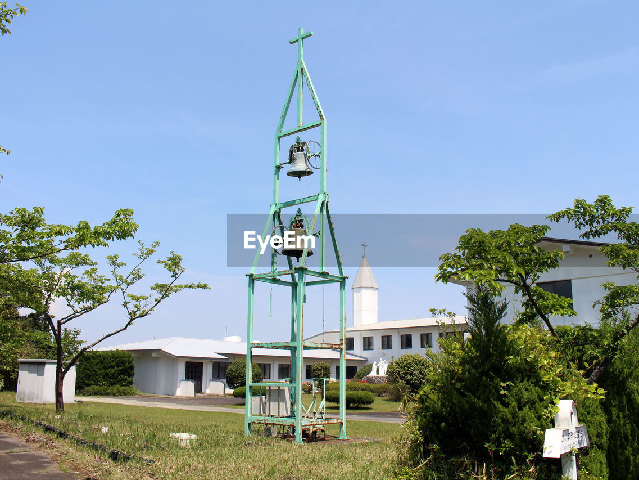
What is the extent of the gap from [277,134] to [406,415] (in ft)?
29.6

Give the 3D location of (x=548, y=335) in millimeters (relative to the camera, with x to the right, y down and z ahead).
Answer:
(3249, 1349, 8032)

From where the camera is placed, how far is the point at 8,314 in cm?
2820

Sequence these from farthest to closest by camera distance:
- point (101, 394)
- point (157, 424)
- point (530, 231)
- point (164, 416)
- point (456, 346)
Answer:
point (101, 394) > point (164, 416) > point (157, 424) > point (530, 231) > point (456, 346)

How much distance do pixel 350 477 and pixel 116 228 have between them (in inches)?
319

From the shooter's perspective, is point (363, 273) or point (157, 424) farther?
point (363, 273)

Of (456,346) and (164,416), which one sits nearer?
(456,346)

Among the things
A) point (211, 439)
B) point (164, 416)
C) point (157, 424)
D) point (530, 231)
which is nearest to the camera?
point (530, 231)

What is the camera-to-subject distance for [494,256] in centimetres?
674

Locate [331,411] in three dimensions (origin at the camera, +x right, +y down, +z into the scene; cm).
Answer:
(54, 737, 2457)

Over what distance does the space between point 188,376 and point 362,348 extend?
835 inches

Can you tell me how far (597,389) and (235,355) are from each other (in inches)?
1306

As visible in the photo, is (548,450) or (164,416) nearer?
(548,450)

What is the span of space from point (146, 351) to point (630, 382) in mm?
33964

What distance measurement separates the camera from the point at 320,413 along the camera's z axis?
44.7 ft

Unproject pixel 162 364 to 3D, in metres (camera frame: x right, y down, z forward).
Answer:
(-10.05, 7.98, 36.85)

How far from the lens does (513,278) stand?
7.34 metres

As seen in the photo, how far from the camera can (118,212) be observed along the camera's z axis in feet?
43.4

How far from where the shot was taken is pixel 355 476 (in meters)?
7.79

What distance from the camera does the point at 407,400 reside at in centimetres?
706

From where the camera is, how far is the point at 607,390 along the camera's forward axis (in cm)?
832

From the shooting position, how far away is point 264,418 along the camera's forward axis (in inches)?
510

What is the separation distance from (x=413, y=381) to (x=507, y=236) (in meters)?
22.6
